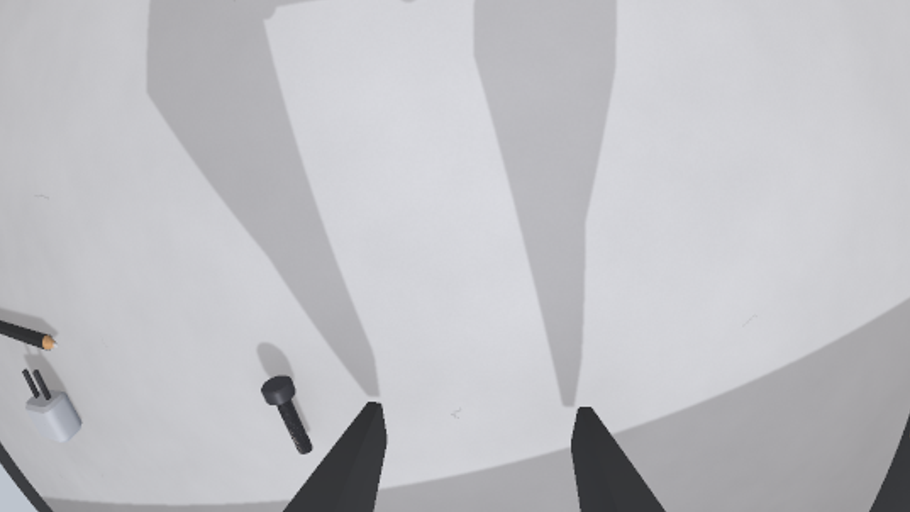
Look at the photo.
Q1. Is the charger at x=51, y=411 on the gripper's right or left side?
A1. Going by the photo, left.

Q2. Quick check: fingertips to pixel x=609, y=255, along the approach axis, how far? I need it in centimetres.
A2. Pixel x=609, y=255: 1.0 cm.

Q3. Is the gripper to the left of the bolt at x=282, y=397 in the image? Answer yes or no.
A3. no

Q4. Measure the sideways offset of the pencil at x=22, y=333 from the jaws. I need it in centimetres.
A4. It comes to 24.9 cm left.

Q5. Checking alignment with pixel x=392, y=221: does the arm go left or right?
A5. Left, no doubt.

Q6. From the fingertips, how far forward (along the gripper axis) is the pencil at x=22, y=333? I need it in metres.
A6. 0.006 m more.

